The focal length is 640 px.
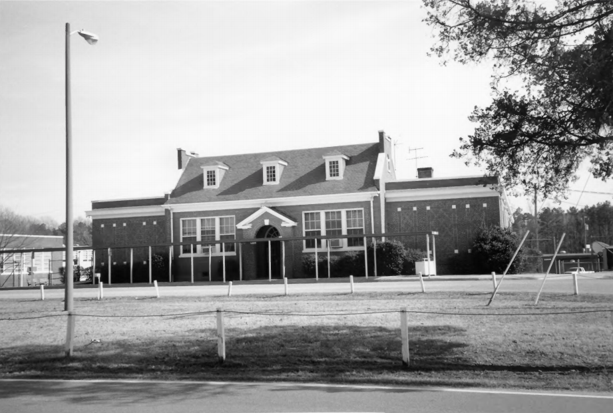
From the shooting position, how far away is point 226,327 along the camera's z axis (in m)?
15.9

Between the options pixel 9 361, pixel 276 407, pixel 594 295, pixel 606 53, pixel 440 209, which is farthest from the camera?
pixel 440 209

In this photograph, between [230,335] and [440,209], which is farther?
[440,209]

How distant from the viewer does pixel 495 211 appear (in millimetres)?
40562

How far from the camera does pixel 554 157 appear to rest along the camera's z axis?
41.7ft

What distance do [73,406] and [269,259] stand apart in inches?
1158

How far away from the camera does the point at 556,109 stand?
12.2 metres

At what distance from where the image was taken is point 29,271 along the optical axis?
58.1m

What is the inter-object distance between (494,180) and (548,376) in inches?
192

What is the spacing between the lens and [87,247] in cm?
4347

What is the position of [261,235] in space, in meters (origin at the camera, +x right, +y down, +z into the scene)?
(-3.10, 2.01, 43.94)

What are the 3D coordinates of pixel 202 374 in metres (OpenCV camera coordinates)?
(-1.81, 2.91, 11.10)

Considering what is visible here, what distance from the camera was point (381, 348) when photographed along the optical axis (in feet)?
42.2

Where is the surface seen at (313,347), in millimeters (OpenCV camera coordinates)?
(138, 2922, 13266)

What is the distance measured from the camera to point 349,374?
10789mm

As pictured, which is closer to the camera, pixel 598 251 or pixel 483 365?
pixel 483 365

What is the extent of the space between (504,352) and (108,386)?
7.19 m

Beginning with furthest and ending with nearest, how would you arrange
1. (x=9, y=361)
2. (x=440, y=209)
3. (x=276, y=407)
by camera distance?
(x=440, y=209), (x=9, y=361), (x=276, y=407)

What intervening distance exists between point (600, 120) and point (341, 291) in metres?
16.4

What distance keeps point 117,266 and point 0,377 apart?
121 feet

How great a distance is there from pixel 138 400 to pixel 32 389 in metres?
2.17

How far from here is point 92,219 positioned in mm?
51438

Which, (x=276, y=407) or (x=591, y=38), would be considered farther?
(x=591, y=38)
